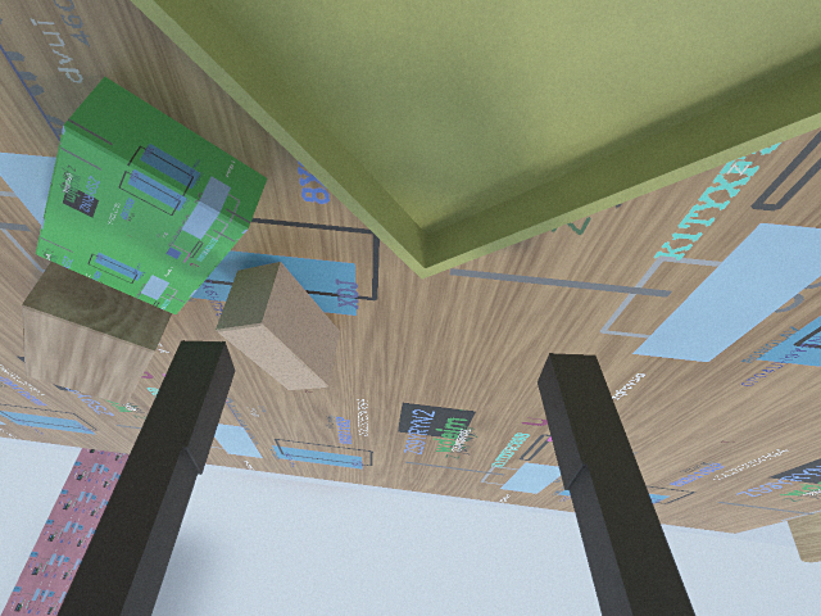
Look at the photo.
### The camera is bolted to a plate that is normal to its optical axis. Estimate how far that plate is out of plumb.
Roughly 35°

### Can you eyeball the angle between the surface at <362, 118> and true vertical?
Roughly 90°

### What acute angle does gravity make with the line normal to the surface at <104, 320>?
Roughly 90°

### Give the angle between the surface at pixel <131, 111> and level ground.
Roughly 90°

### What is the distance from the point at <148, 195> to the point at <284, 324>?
Roughly 74 millimetres

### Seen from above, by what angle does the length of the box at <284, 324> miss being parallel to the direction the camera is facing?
Roughly 23°

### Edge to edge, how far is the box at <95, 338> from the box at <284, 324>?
Roughly 33 millimetres

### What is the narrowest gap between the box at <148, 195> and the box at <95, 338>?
Roughly 14 millimetres

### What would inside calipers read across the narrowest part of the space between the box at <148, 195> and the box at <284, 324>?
Roughly 14 millimetres

